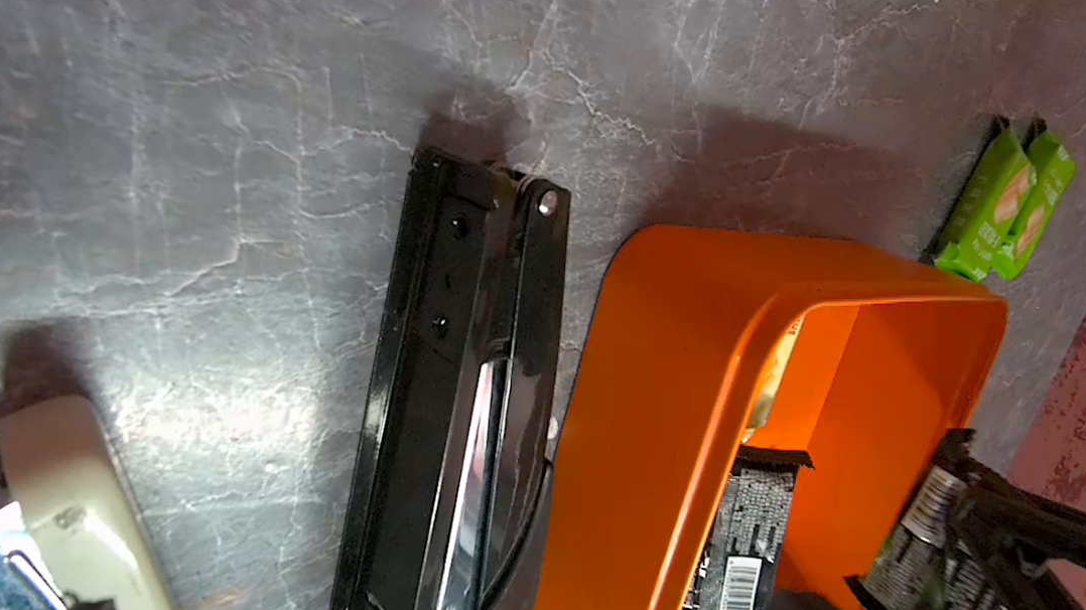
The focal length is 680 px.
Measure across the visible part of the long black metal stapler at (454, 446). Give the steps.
Physical span: about 5.7 cm
Opposite edges: (362, 430), (551, 464)
Apparent span = sqrt((551 - 362)^2 + (464 - 430)^2) = 192 px
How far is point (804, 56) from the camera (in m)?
0.251
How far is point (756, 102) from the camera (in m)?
0.244
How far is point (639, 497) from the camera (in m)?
0.212
